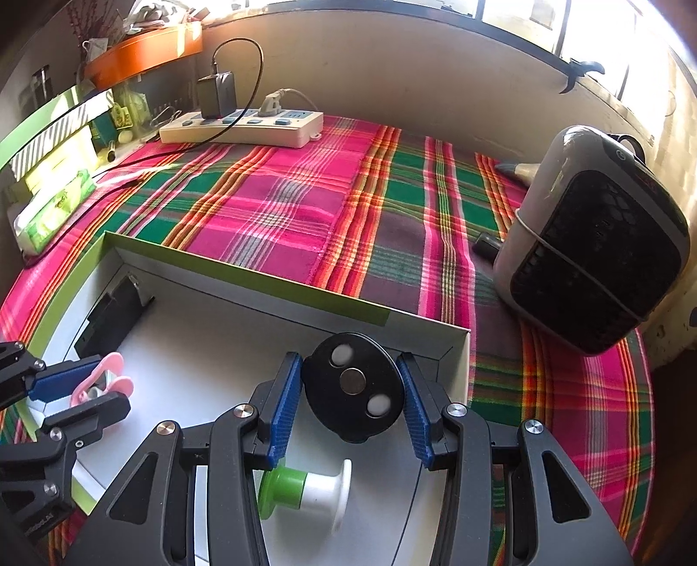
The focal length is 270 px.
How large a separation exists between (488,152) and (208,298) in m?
0.453

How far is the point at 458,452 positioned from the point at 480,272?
146 millimetres

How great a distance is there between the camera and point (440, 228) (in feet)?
0.668

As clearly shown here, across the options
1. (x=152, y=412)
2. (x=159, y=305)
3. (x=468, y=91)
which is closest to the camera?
(x=152, y=412)

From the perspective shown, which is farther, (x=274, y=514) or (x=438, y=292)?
(x=438, y=292)

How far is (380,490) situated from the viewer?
0.313 ft

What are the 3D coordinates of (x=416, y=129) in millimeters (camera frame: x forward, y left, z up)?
(378, -117, 272)

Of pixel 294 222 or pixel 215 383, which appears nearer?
pixel 215 383

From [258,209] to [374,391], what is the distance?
16.6 centimetres

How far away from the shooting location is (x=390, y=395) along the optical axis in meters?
0.098

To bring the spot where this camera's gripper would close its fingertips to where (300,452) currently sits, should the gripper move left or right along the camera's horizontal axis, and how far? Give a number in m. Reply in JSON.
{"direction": "left", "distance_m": 0.022}

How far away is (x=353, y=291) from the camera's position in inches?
6.27

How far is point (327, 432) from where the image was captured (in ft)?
0.363

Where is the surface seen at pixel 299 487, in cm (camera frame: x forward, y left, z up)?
(7.5, 1.7, -6.9)

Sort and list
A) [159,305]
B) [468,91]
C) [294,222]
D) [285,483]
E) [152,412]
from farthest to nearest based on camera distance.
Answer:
[468,91], [294,222], [159,305], [152,412], [285,483]

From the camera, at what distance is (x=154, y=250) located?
12.8cm

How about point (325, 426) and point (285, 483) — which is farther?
point (325, 426)

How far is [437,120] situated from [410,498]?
18.54 inches

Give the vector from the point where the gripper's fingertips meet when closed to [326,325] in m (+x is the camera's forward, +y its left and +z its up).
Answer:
(0.005, 0.011, 0.020)

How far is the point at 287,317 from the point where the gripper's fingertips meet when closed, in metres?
0.041

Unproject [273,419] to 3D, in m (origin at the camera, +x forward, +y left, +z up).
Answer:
(0.075, 0.023, -0.040)

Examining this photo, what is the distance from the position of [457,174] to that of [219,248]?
0.852 feet

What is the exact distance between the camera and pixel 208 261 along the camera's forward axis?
120 mm

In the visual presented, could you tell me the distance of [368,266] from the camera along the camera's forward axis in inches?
6.78

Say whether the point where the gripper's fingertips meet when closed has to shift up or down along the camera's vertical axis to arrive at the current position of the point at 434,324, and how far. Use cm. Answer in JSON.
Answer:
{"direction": "up", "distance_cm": 2.3}

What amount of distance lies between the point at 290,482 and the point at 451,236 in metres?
0.196

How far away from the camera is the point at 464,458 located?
0.183 feet
